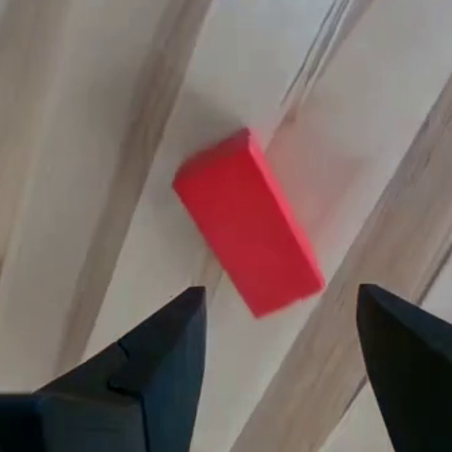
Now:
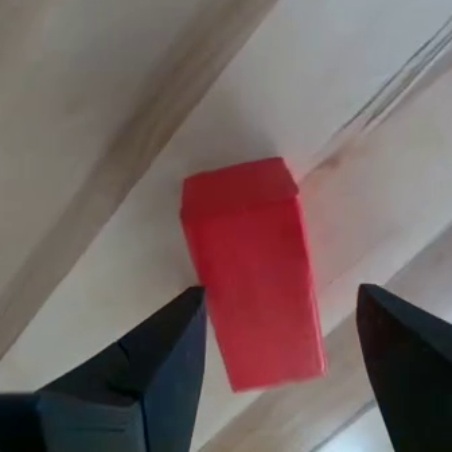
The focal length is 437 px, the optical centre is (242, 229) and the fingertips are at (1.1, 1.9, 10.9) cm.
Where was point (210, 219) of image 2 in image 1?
[200, 191]
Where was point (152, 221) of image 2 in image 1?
[165, 205]
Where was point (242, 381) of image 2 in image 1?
[261, 308]
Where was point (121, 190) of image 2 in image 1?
[138, 184]
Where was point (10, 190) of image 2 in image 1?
[63, 202]
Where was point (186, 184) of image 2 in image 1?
[180, 166]
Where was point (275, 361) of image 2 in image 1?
[284, 288]
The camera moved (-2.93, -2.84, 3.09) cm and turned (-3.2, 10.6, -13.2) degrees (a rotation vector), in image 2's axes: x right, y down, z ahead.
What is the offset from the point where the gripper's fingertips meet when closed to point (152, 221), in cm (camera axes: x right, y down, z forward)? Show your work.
In image 1: (165, 205)
Lens distortion: small
Corrected for the turn = (165, 205) rotated by (3.2, -10.6, 13.2) degrees = (89, 151)
Shift in y = 151 - 221 = -70 px
Pixels from centre = 151 - 229 = -78 px
Depth = (focal length * move down - pixels from centre * move ahead) / shift = (437 * (-2.84) - (-78) * 3.09) / (-70) = (-1241.08 - (-241.02)) / (-70) = -1000.06 / (-70) = 14.3 cm
Right of the camera = (x - centre x) * depth / focal length = (152 - 242) * 14.3 / 437 = -2.9 cm
Down from the camera = (y - centre y) * depth / focal length = (221 - 229) * 14.3 / 437 = -0.3 cm
From the fingertips = (right, down, depth) - fingertips = (-2.9, -0.3, 14.3) - (1.1, 1.9, 10.9) = (-4.0, -2.2, 3.4) cm
Between the fingers? no
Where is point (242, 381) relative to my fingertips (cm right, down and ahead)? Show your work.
In image 1: (261, 308)
Lens distortion: small
Corrected for the turn = (261, 308) rotated by (3.2, -10.6, 13.2) degrees = (165, 277)
Shift in y = 277 - 381 = -104 px
Pixels from centre = 277 - 229 = 48 px
Depth = (focal length * move down - pixels from centre * move ahead) / shift = (437 * (-2.84) - 48 * 3.09) / (-104) = (-1241.08 - 148.32) / (-104) = -1389.4 / (-104) = 13.4 cm
Right of the camera = (x - centre x) * depth / focal length = (242 - 242) * 13.4 / 437 = 0.0 cm
Down from the camera = (y - centre y) * depth / focal length = (381 - 229) * 13.4 / 437 = 4.7 cm
From the fingertips = (right, down, depth) - fingertips = (0.0, 4.7, 13.4) - (1.1, 1.9, 10.9) = (-1.1, 2.8, 2.5) cm
Between the fingers? no
